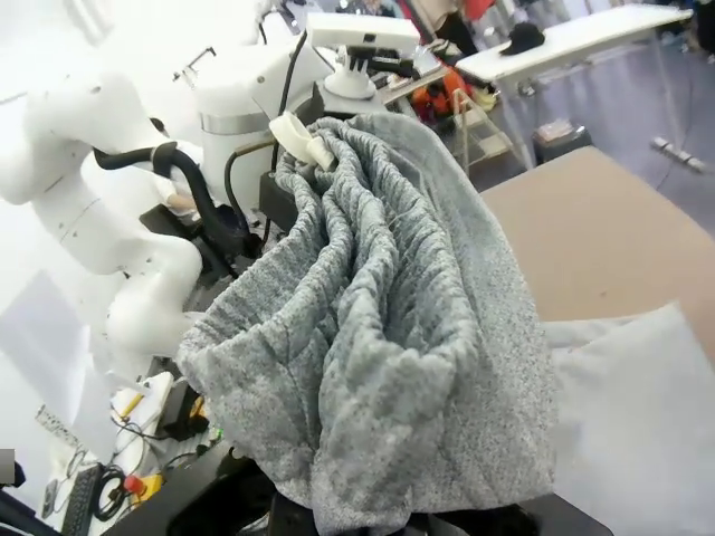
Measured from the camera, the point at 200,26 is 3072 mm away.
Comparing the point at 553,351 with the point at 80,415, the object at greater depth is the point at 80,415.
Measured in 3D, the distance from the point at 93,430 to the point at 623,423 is 892 mm.
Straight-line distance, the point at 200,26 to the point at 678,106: 4010 mm.
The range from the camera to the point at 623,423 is 306 mm.
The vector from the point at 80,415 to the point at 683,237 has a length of 1068 mm.
